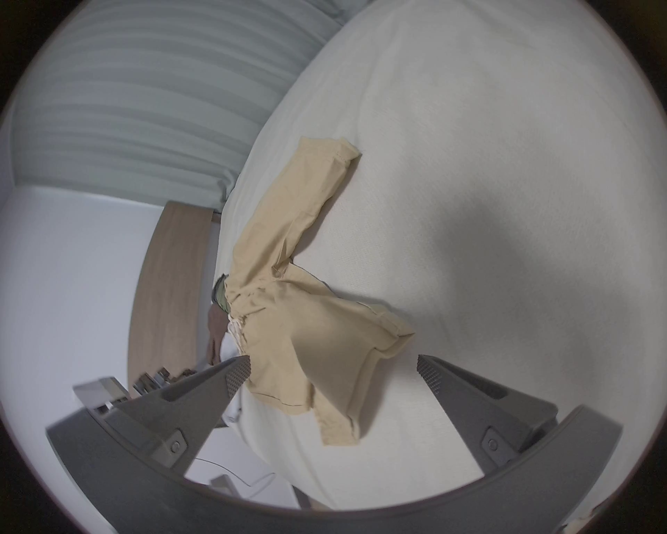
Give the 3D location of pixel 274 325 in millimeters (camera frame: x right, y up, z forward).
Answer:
(-90, -89, 266)

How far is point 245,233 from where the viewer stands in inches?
14.50

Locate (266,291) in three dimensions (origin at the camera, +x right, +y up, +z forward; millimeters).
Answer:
(-104, -37, 276)

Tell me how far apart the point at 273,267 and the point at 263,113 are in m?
1.10

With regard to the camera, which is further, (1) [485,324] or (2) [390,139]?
(2) [390,139]

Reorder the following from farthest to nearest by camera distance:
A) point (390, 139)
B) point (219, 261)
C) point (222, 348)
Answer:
point (219, 261) > point (222, 348) > point (390, 139)

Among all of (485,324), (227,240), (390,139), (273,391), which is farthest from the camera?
(227,240)

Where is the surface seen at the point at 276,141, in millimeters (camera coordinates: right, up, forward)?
(-178, 408, 493)

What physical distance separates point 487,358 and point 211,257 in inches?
53.94

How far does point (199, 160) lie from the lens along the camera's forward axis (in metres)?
0.92

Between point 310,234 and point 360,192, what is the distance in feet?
0.27

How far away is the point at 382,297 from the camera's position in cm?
13.4

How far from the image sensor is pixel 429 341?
103mm

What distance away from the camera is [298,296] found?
179 millimetres

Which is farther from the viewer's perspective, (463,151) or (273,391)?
(273,391)

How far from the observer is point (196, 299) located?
0.91 metres

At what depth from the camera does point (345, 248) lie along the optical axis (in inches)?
6.76

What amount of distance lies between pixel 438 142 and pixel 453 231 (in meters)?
0.07

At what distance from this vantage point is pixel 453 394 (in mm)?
57

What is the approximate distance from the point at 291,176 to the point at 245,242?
192 mm

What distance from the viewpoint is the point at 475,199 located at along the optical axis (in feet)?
0.29

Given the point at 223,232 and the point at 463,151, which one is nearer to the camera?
the point at 463,151

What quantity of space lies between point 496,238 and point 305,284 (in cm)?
18.2
